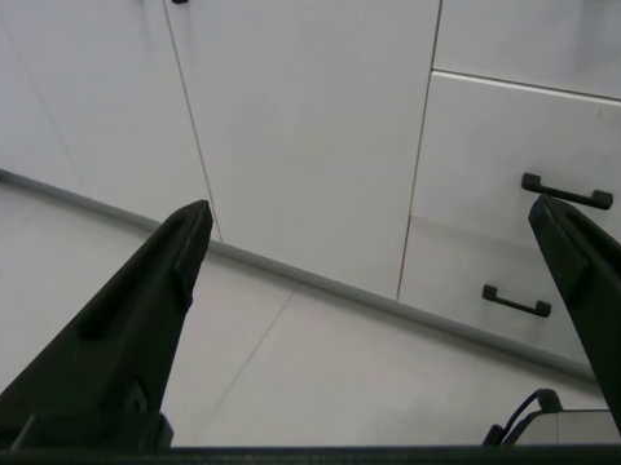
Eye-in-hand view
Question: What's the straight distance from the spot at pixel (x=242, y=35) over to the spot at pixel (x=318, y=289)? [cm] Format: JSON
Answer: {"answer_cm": 51.6}

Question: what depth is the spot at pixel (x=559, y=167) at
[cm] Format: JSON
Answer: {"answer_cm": 48.5}

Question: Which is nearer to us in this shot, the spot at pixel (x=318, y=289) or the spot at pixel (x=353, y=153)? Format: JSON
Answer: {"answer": "spot at pixel (x=353, y=153)"}

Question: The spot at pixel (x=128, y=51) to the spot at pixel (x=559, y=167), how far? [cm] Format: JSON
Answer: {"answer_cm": 66.9}

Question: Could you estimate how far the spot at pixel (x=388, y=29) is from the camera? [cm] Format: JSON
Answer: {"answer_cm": 49.5}

